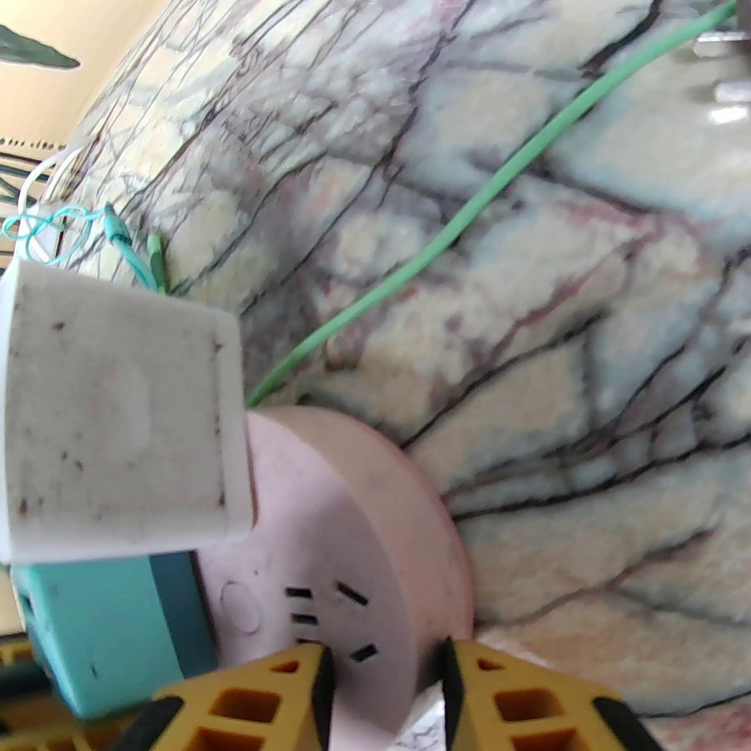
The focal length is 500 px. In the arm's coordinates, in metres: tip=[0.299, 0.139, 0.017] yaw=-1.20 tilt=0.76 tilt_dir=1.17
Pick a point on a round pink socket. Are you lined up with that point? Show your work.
Round pink socket: pixel (351, 559)
Spot straight below the gripper: (403, 625)
Offset right in the picture ≈ -0.008 m
Offset up in the picture ≈ 0.015 m
Picture right, in the arm's axes = (cos(yaw), sin(yaw)) = (cos(-1.20), sin(-1.20)) = (0.362, -0.932)
Picture up, in the arm's axes = (-sin(yaw), cos(yaw)) = (0.932, 0.362)
Move = offset right * picture right + offset up * picture up = -0.008 * (0.362, -0.932) + 0.015 * (0.932, 0.362) = (0.011, 0.013) m
New position = tip + move = (0.299, 0.139) + (0.011, 0.013) = (0.310, 0.152) m
Length of the move = sqrt(0.011^2 + 0.013^2) = 0.017 m
Lined up (within 0.02 m)? 0.017 < 0.02, so yes
